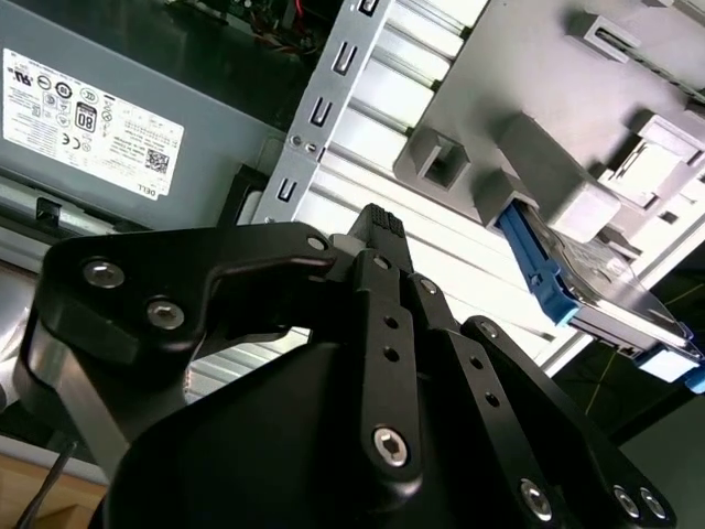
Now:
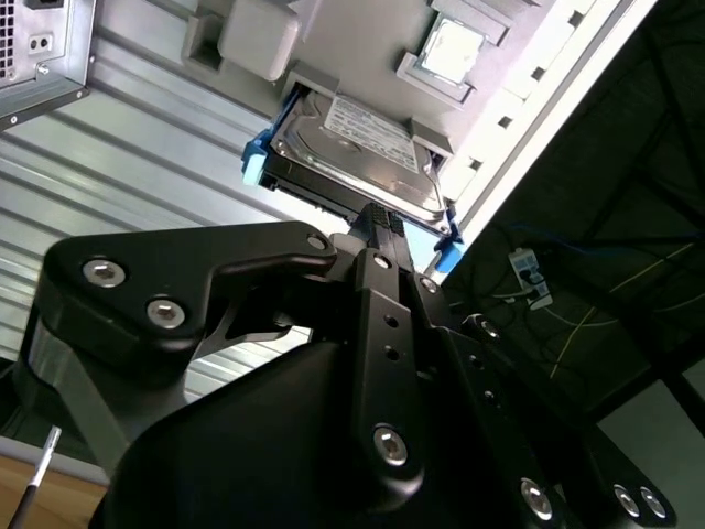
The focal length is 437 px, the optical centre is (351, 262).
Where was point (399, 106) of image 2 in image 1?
hidden
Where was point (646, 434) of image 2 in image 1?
[682, 452]
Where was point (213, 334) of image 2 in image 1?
on the gripper
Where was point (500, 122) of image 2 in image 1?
[665, 218]
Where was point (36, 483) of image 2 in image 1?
hidden
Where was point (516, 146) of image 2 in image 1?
[677, 239]
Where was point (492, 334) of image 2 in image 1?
on the gripper
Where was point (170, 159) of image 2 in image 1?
hidden
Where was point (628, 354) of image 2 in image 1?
hidden
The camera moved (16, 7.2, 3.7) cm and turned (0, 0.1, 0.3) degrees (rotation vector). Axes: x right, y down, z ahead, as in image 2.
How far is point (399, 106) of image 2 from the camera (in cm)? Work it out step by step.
Same point in image 1: hidden, so can't triangulate
Estimated depth: about 33.0 cm
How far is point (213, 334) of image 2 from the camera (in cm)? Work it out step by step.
Same point in image 1: it moves with the camera, so can't triangulate
Estimated depth: about 9.4 cm
